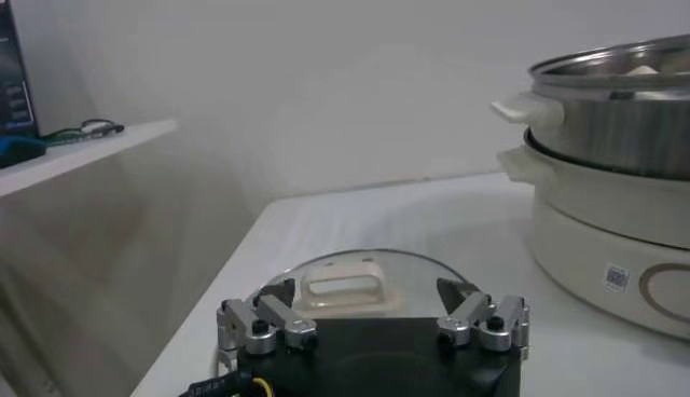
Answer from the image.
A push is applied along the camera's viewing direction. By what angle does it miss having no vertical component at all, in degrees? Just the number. 22
